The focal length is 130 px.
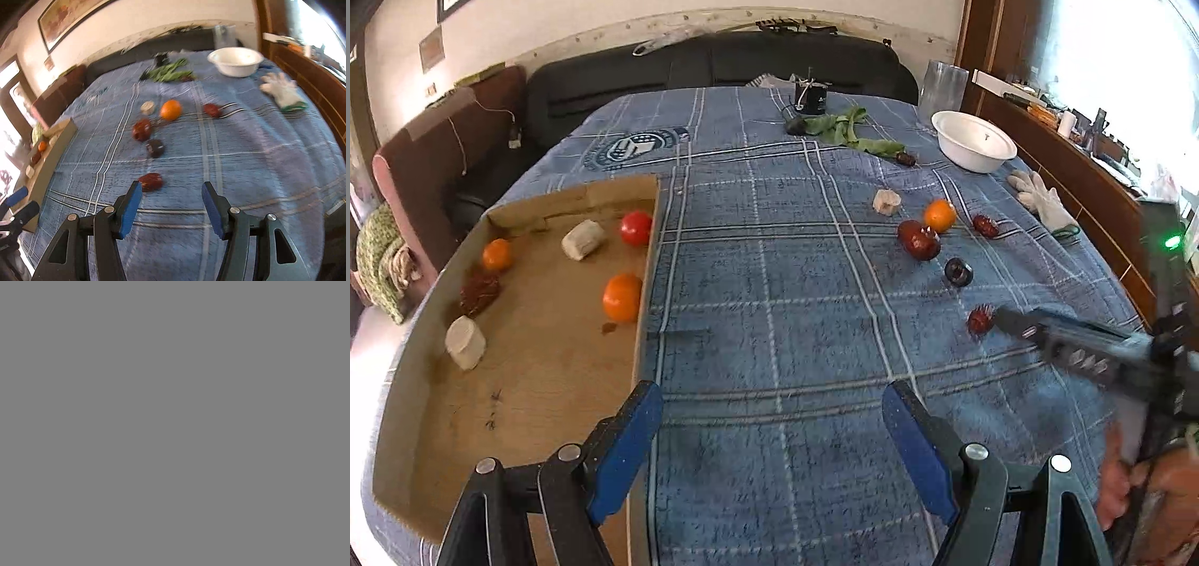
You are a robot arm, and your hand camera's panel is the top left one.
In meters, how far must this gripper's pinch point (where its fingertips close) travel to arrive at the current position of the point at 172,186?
0.019

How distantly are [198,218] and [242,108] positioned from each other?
16.9 centimetres

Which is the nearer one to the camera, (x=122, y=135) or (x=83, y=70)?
(x=122, y=135)

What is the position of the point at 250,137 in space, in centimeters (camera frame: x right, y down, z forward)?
(11.1, -1.7, 16.1)

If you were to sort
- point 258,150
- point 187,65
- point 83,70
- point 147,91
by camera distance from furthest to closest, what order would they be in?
1. point 83,70
2. point 187,65
3. point 147,91
4. point 258,150

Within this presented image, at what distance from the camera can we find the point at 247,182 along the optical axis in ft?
0.416

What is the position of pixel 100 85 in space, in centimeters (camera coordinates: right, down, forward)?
(-34.0, -30.8, 51.8)

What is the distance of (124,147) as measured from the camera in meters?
0.207

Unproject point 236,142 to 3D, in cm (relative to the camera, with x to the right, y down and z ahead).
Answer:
(8.9, -0.9, 16.3)

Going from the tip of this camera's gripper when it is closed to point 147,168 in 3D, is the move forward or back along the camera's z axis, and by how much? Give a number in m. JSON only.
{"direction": "forward", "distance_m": 0.042}

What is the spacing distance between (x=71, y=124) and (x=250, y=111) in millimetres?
394

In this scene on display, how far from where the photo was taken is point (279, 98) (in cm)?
18.1

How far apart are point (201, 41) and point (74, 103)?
115.2 centimetres

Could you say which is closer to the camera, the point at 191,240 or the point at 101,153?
the point at 191,240

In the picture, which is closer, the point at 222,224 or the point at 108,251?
the point at 108,251

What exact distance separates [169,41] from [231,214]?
138.3 centimetres

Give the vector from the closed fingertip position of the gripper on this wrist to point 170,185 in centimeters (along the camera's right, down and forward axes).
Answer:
(-0.1, 0.5, 1.9)

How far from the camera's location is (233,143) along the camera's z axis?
6.48 inches

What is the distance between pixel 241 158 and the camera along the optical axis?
0.484 ft

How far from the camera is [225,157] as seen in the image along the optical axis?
0.155m

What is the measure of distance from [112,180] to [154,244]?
0.337 feet

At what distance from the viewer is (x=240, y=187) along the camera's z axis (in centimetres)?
12.6

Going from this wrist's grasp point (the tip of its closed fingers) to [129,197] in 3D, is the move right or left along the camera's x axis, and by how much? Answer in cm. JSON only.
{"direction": "left", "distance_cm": 3.2}

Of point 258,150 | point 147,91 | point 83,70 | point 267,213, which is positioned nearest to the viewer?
point 267,213

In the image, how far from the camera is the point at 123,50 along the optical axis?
1072 millimetres

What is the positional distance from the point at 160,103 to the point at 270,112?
0.210 meters

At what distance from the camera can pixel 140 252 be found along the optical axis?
103 mm
